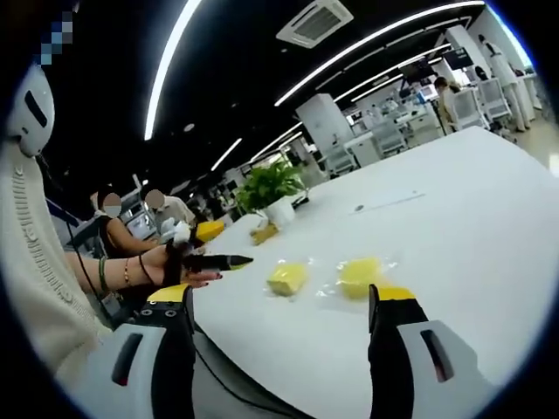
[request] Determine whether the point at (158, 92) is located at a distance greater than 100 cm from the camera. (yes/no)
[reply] yes
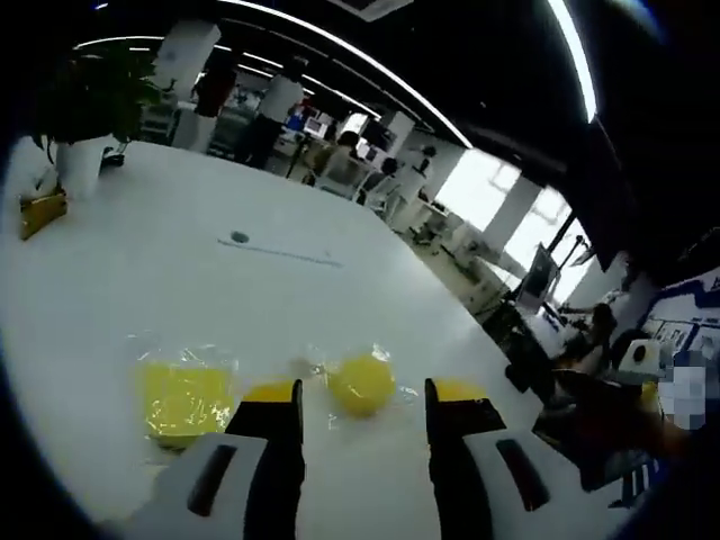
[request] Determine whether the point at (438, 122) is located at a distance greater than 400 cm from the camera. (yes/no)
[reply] yes
